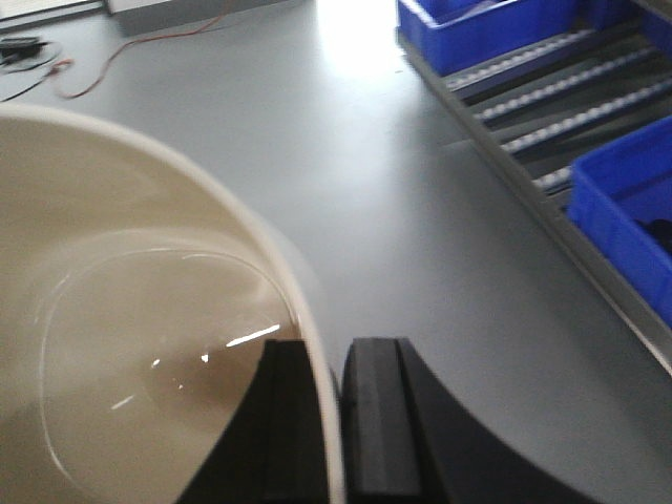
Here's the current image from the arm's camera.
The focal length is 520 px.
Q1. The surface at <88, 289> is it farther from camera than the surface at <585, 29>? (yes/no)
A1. no

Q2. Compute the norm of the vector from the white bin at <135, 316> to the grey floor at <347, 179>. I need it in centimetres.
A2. approx. 143 cm

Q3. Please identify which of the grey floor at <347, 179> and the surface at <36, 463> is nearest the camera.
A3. the surface at <36, 463>

